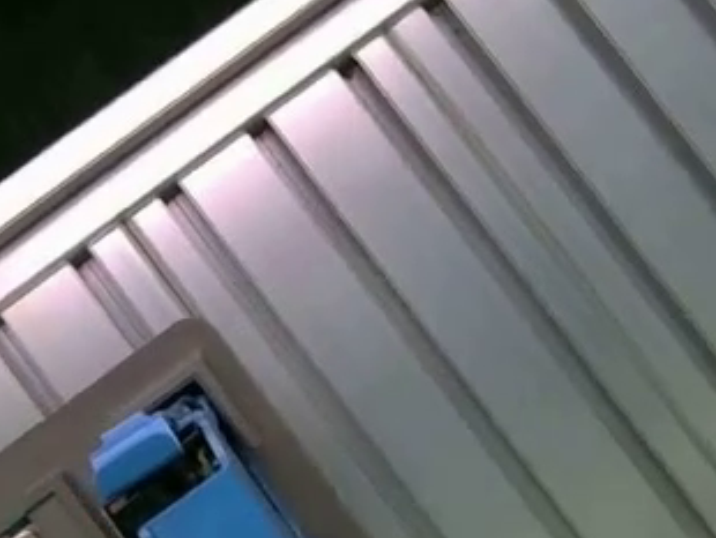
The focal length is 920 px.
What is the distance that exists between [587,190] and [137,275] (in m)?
0.166

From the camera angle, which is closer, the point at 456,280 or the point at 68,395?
the point at 68,395

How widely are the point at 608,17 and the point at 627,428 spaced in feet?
0.492

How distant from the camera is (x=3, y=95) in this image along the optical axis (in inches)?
42.44

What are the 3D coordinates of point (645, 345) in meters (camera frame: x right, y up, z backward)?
(0.102, -0.028, -0.345)

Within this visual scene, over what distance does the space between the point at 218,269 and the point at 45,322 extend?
2.56 inches

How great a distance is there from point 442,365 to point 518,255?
0.048 m

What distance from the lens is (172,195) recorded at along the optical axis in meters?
0.329

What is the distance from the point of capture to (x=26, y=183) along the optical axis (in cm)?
31.6

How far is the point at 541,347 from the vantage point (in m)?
0.340

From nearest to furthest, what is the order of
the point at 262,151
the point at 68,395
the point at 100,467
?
the point at 100,467 < the point at 68,395 < the point at 262,151

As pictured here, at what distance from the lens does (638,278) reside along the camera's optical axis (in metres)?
0.347

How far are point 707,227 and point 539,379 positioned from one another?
0.273 feet

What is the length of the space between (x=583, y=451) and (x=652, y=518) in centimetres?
3.4

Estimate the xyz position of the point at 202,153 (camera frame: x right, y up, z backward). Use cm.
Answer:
(-5.7, 4.2, -32.8)

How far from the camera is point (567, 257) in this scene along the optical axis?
34.4cm

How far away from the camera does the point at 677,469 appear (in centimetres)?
34.3

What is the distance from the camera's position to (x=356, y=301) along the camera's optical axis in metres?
0.331

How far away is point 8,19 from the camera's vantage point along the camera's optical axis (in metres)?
1.091

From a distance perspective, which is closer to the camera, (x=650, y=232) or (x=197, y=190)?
(x=197, y=190)

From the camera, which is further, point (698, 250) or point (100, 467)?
point (698, 250)

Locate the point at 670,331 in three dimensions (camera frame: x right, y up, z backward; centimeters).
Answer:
(11.1, -2.3, -34.7)

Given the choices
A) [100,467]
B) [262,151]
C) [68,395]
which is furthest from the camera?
[262,151]
